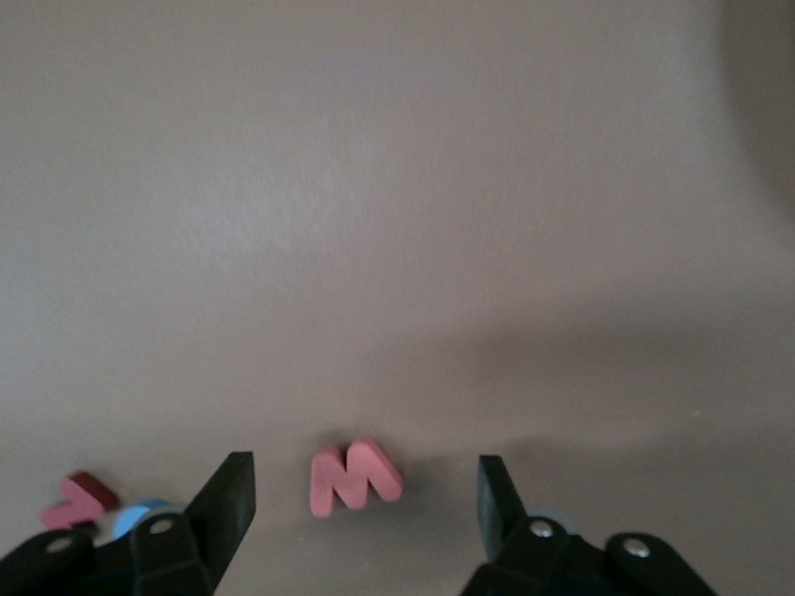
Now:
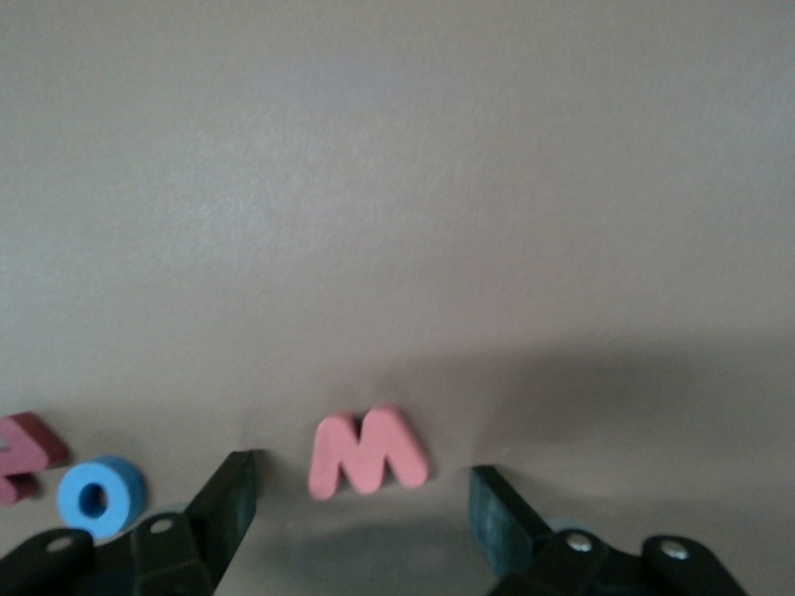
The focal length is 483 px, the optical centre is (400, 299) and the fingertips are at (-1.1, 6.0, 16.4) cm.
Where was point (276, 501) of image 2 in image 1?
[287, 520]
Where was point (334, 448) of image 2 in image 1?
[327, 476]
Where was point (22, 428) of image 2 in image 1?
[78, 484]
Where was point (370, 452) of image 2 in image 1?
[355, 477]
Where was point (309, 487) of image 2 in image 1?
[311, 508]
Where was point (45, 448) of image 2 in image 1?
[99, 499]
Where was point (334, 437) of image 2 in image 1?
[326, 468]
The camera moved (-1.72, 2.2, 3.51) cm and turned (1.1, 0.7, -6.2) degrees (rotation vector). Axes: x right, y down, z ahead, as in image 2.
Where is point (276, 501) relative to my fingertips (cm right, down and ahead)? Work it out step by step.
Match in image 1: (287, 520)
Lens distortion: small
Without the rotation = (287, 520) rotated by (-1.1, -0.7, 6.2) degrees = (256, 518)
Shift in x = 256 - 276 = -20 px
Pixels from centre = 256 - 400 = -144 px
Depth = (focal length × move right - pixels from centre × move ahead) / shift = (483 × (-1.72) - (-144) × 3.51) / (-20) = (-830.76 - (-505.44)) / (-20) = -325.32 / (-20) = 16.3 cm
Right of the camera = (x - centre x) × depth / focal length = (276 - 400) × 16.3 / 483 = -4.2 cm
Down from the camera = (y - centre y) × depth / focal length = (501 - 299) × 16.3 / 483 = 6.8 cm
From the fingertips = (right, down, depth) - fingertips = (-4.2, 6.8, 16.3) - (-1.1, 6.0, 16.4) = (-3.1, 0.8, -0.1) cm
Between the fingers? maybe
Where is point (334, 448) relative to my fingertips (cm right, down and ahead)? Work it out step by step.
Match in image 1: (327, 476)
Lens distortion: small
Without the rotation = (327, 476) rotated by (-1.1, -0.7, 6.2) degrees = (301, 478)
Shift in x = 301 - 334 = -33 px
Pixels from centre = 301 - 400 = -99 px
Depth = (focal length × move right - pixels from centre × move ahead) / shift = (483 × (-1.72) - (-99) × 3.51) / (-33) = (-830.76 - (-347.49)) / (-33) = -483.27 / (-33) = 14.6 cm
Right of the camera = (x - centre x) × depth / focal length = (334 - 400) × 14.6 / 483 = -2.0 cm
Down from the camera = (y - centre y) × depth / focal length = (448 - 299) × 14.6 / 483 = 4.5 cm
From the fingertips = (right, down, depth) - fingertips = (-2.0, 4.5, 14.6) - (-1.1, 6.0, 16.4) = (-0.9, -1.5, -1.8) cm
Between the fingers? maybe
